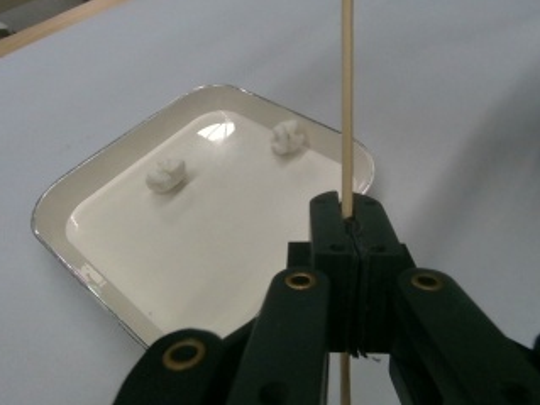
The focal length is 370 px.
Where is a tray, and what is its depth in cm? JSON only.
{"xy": [176, 255], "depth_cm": 19.3}
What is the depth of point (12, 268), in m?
0.197
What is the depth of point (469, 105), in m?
0.253
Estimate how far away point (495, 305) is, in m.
0.165
